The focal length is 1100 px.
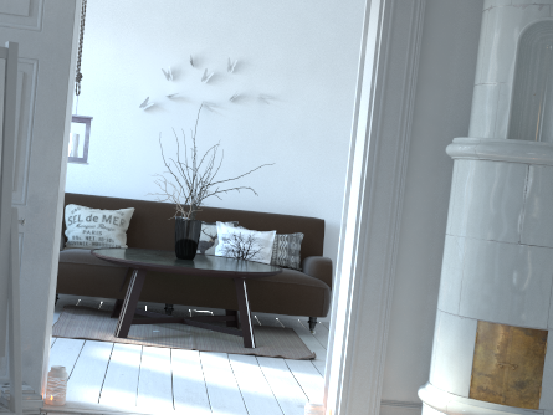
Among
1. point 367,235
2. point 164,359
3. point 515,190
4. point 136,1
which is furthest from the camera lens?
point 136,1

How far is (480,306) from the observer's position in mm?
4350

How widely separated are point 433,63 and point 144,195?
167 inches

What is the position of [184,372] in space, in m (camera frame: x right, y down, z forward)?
(-0.50, 0.90, 5.99)

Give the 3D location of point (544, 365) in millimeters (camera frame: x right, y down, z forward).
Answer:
(1038, 614, 4271)

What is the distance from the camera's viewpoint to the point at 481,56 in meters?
4.56

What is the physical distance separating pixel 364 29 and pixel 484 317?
1489 millimetres

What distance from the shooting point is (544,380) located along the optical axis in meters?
4.27

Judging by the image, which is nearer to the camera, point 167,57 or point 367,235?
point 367,235

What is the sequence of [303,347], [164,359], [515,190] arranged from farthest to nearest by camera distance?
[303,347] → [164,359] → [515,190]

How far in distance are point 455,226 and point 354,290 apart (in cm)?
55

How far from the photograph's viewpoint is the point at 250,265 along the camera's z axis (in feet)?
24.7

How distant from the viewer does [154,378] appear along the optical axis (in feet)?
18.8

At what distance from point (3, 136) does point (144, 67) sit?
4.74 metres

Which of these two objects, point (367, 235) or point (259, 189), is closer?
point (367, 235)

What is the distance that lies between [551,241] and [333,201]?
4.61 metres

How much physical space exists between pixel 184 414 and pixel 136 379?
82 cm

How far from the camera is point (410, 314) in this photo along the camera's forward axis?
4.86 metres

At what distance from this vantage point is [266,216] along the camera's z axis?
855cm

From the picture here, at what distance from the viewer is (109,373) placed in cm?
573

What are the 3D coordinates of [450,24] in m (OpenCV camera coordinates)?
(0.75, -0.79, 4.83)

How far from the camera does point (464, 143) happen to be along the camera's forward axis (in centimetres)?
445

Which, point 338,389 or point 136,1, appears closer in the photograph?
point 338,389
